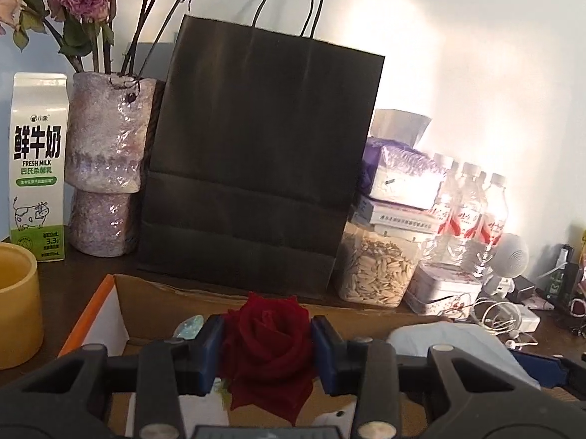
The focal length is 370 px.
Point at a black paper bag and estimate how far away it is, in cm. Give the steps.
Position in the image: (262, 160)
Endpoints: (155, 139), (357, 181)
Size in pixels = √((357 - 155)² + (181 - 139)²) = 206 px
True size ≈ 25.5 cm
Depth = focal length · true size / size in pixels = 370 · 25.5 / 206 = 45.8 cm
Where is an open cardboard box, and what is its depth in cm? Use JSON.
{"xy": [152, 304], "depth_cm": 31.2}
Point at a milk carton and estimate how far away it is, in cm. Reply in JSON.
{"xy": [37, 169], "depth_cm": 37.5}
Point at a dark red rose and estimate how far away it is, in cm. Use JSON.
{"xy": [266, 349], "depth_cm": 13.6}
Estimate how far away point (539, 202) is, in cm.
60.6
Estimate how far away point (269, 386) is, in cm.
13.4
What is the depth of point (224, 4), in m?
0.470
